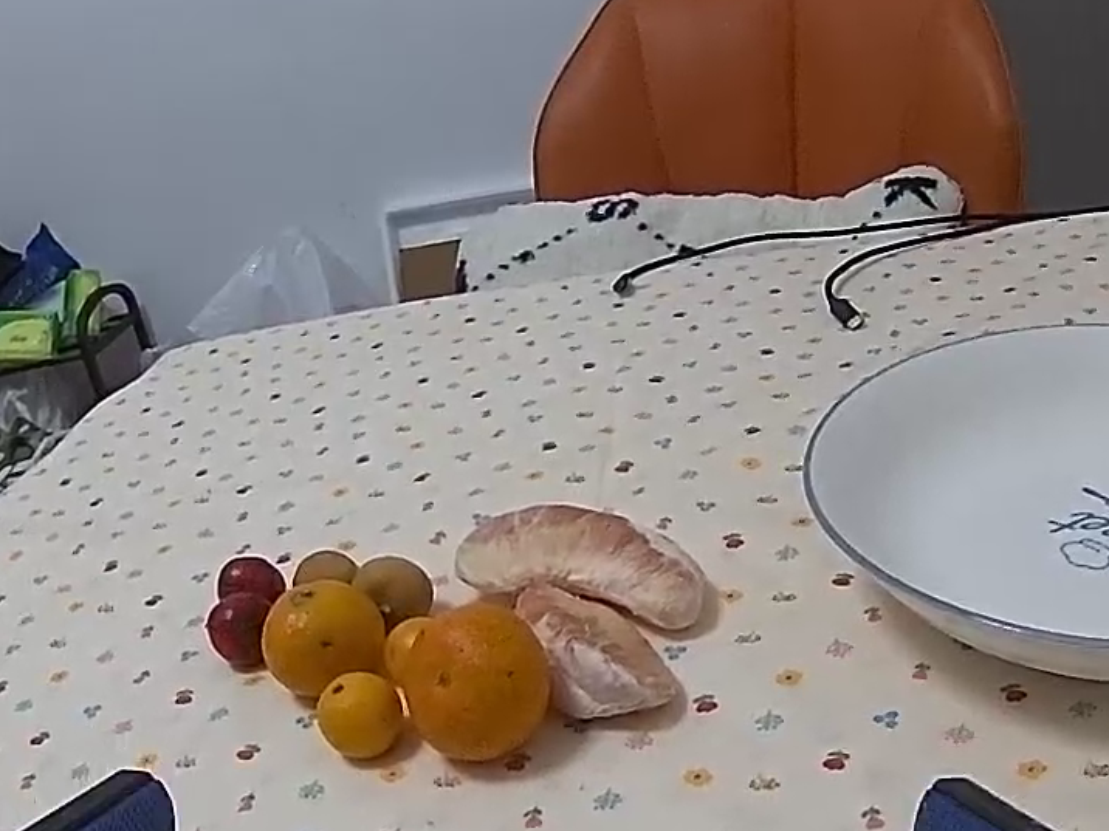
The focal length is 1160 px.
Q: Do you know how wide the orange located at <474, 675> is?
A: A grasp on the orange located at <474, 675> requires a jaw opening of about 4.0 cm.
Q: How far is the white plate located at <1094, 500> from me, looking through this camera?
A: From the viewpoint of this photo, the white plate located at <1094, 500> is 36.1 cm away.
